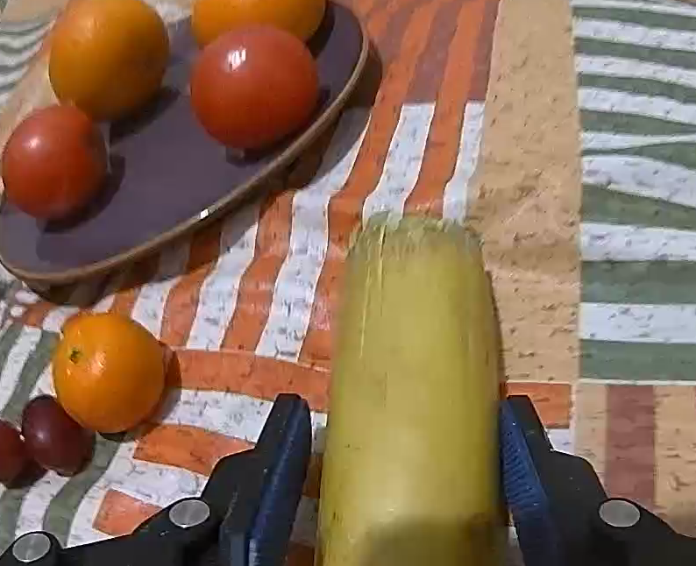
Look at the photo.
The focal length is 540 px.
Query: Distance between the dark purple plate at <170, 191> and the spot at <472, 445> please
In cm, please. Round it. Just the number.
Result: 16
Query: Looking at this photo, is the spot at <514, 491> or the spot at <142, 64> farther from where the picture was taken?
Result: spot at <142, 64>
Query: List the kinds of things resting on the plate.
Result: tomatoes and orange fruits
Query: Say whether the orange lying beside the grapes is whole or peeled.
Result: whole and unpeeled
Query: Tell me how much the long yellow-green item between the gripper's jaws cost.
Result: I can't tell what it cost from the photo.
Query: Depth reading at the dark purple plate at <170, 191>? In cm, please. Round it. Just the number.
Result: 21
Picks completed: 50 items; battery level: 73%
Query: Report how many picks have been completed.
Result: 50 items have been picked so far.
